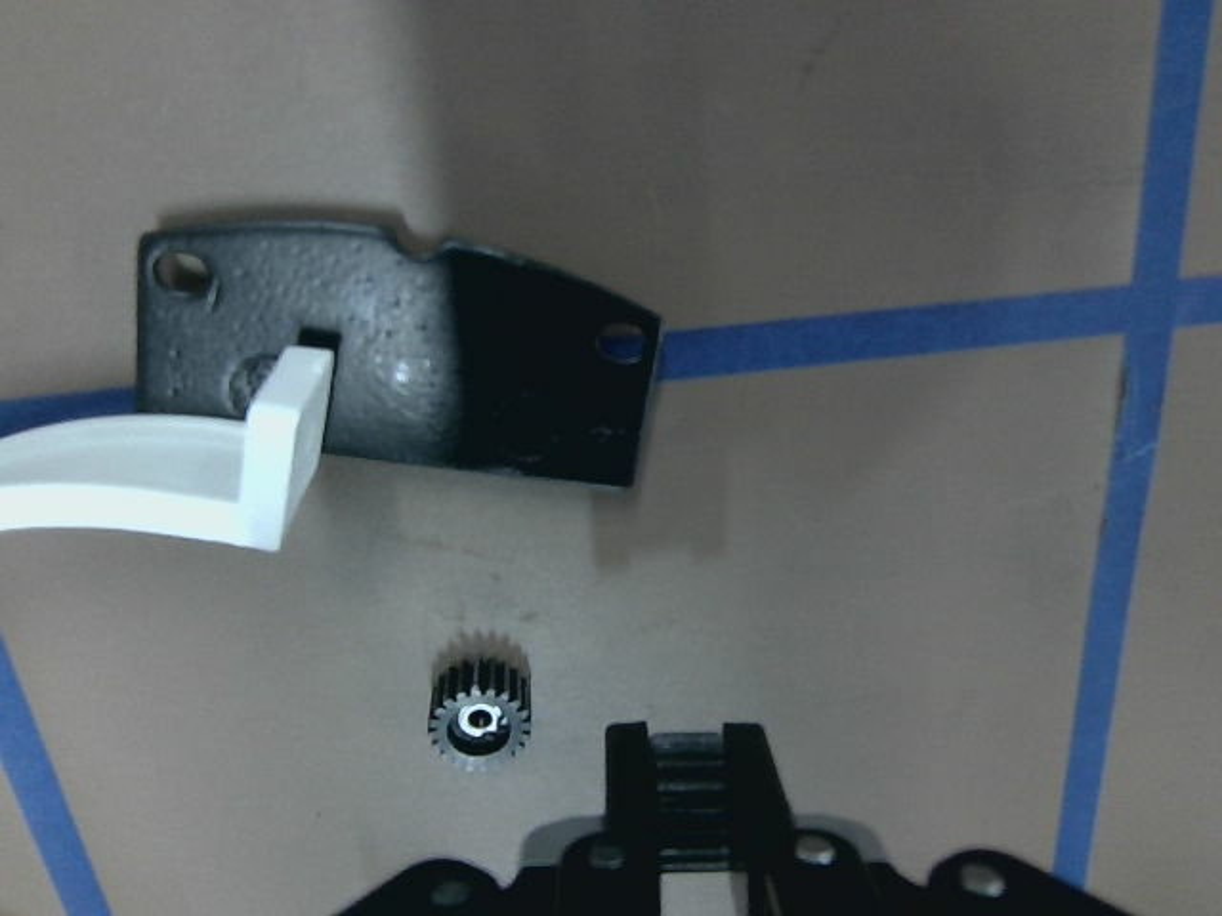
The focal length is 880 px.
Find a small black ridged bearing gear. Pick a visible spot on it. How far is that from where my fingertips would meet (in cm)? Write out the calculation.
Where the fingertips would meet: at (684, 778), depth ≈ 16.0 cm
Small black ridged bearing gear: at (482, 695), depth ≈ 18.8 cm
Ahead = object depth − fingertip depth = 18.8 − 16.0 = 2.8 cm
Right of the fingertips ≈ -4.1 cm
Down from the fingertips ≈ -0.8 cm
Total distance = √(ahead² + right² + down²) = √(2.8² + (-4.1)² + (-0.8)²) = 5.0 cm
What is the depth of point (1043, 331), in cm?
17.9
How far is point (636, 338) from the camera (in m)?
0.17
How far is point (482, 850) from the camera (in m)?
0.21
